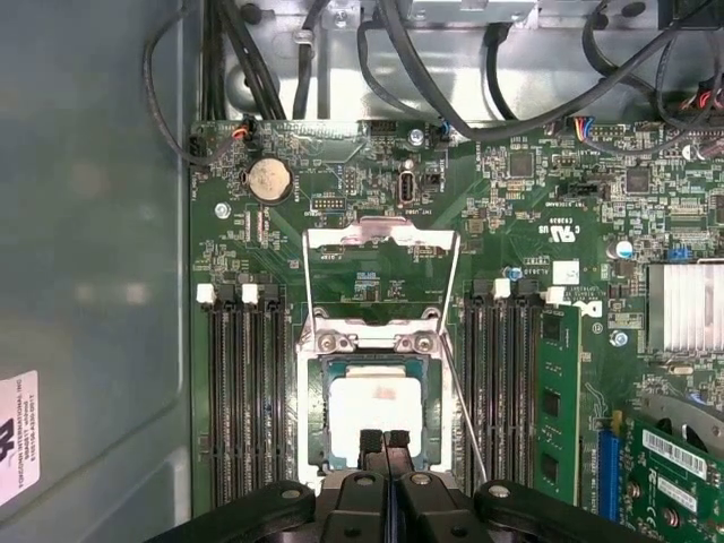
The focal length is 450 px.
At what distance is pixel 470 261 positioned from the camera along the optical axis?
22.0 centimetres

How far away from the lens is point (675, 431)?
17.8cm

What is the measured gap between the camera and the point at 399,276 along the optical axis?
22.0 centimetres

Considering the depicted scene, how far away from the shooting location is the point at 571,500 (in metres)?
0.189

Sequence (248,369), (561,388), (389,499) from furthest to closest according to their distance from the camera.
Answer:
(248,369), (561,388), (389,499)

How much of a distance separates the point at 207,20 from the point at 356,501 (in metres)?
0.237

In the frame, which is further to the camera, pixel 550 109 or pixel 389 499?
pixel 550 109

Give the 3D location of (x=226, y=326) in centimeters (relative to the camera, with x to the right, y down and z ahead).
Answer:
(-6.4, 2.4, 21.7)

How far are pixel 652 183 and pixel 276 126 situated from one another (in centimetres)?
18.7

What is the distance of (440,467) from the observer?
0.219 meters

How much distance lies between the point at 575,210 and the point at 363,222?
10.5cm

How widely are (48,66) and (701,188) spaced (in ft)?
0.891

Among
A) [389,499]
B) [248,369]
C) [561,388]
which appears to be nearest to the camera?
[389,499]

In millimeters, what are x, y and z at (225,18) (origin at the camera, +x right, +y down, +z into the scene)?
(-67, -130, 224)

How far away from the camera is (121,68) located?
0.158 metres

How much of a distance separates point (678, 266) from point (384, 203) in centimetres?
14.3

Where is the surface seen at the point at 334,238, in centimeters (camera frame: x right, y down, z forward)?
(-1.2, -1.8, 21.5)

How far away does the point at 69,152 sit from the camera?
12.5 centimetres

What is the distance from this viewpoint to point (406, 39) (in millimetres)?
157

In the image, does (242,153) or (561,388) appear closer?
(561,388)

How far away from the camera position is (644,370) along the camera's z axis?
220 mm

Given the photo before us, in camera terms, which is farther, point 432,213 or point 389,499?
point 432,213

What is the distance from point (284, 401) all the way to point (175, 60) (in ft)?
0.552
